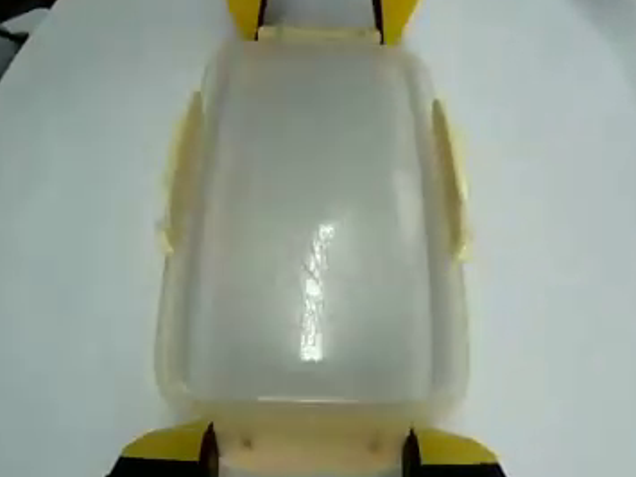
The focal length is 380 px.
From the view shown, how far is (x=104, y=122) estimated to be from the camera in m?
0.168

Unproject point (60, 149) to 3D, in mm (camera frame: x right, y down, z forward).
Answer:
(-134, -49, 162)

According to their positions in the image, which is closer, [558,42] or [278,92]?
[278,92]

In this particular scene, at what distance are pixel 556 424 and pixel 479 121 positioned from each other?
0.147 metres

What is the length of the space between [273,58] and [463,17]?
0.140 m

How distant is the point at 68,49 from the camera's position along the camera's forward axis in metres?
0.195

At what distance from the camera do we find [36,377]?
0.395 feet

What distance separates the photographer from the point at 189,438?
0.288ft

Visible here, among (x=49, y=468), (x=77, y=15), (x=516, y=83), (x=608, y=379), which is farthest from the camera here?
(x=77, y=15)

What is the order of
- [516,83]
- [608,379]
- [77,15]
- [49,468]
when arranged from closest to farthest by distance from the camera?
[49,468] < [608,379] < [516,83] < [77,15]

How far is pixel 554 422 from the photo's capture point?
0.122m

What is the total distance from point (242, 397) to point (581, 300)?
0.151 m

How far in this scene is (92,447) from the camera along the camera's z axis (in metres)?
0.112

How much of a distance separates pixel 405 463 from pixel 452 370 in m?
0.046

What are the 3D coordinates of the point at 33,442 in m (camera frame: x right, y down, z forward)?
(-0.120, 0.085, 0.109)

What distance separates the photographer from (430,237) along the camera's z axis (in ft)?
0.455

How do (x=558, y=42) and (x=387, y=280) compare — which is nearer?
(x=387, y=280)

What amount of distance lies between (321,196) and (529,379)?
11.2 cm

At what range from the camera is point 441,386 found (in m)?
0.121

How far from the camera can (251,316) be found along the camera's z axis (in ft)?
0.413

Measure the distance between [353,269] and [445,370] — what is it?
49 millimetres

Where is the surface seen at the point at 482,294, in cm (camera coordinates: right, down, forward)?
(6.6, 2.2, 14.1)

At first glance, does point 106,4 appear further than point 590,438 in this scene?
Yes
